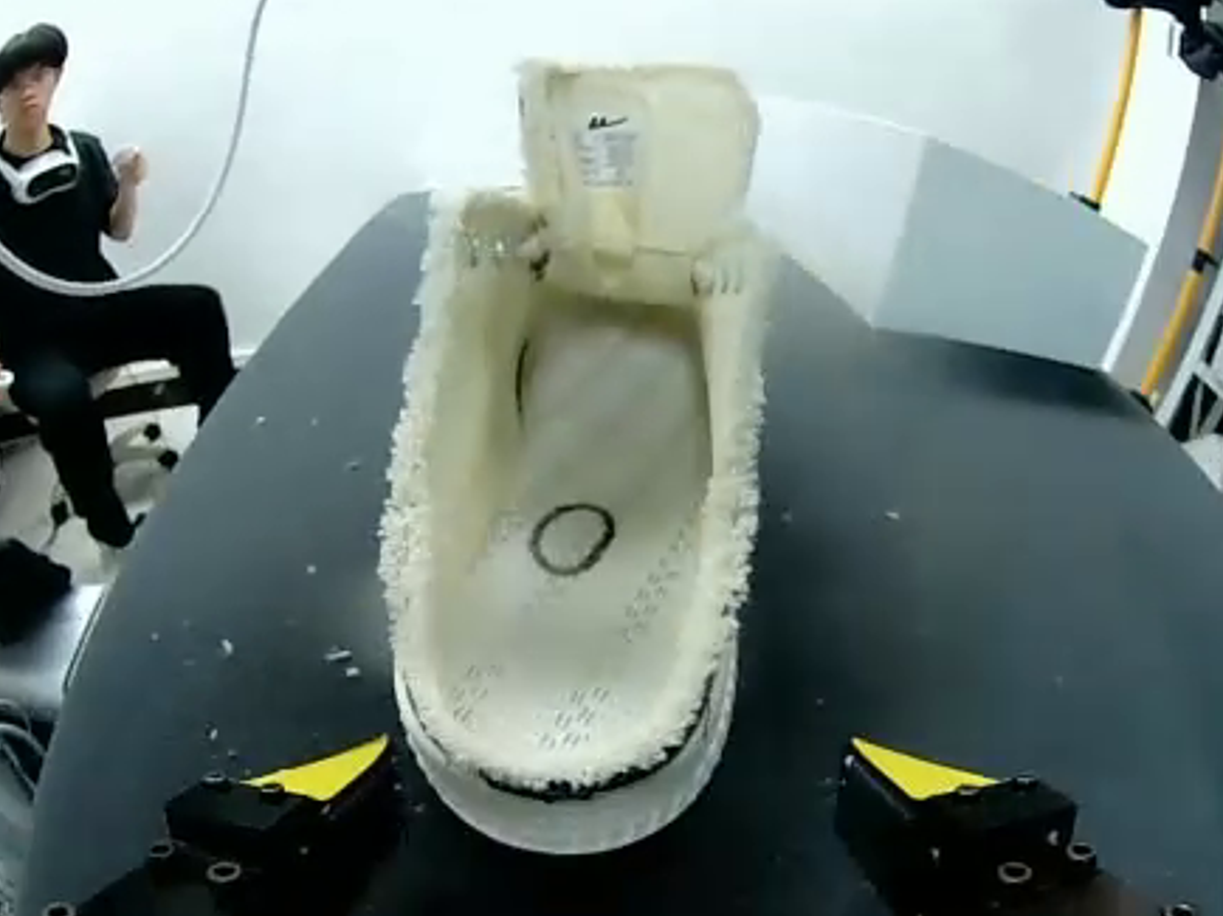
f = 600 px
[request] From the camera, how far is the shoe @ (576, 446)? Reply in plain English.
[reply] The depth of the shoe @ (576, 446) is 20.7 cm.
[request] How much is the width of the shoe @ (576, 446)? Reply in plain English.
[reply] The shoe @ (576, 446) is approximately 7.6 cm in width.
